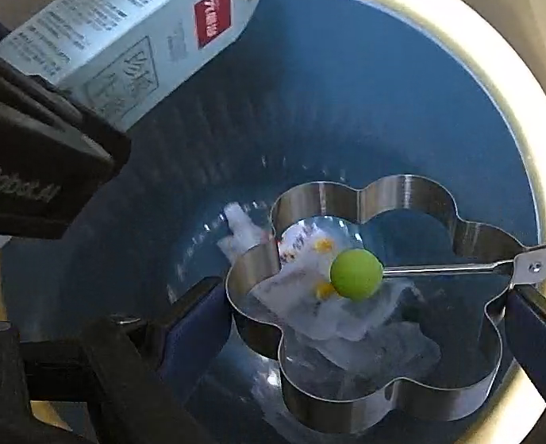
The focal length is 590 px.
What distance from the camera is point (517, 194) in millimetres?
274

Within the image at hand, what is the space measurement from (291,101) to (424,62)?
0.101 m

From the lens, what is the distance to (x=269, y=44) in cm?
31.8

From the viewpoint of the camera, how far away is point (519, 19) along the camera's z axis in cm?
26.9

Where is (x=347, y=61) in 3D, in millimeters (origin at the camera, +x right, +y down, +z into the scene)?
(40, -87, 313)

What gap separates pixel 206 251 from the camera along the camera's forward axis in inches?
15.93

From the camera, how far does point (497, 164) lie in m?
0.283

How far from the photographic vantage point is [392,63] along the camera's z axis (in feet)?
0.974

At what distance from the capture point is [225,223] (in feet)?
1.328

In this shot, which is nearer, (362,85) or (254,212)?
(362,85)

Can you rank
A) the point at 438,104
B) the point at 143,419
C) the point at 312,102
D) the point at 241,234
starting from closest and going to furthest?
the point at 143,419
the point at 438,104
the point at 312,102
the point at 241,234

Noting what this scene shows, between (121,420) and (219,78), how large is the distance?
0.298 m

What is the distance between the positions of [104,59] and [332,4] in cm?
15.7

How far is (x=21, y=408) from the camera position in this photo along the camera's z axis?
70 millimetres

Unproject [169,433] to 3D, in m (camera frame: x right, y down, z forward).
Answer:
(-0.013, 0.026, 0.068)

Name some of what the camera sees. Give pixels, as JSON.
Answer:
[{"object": "green ball", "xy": [353, 273]}, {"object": "flower-shaped steel ring mould", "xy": [367, 312]}]

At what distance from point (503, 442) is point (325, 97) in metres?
0.222
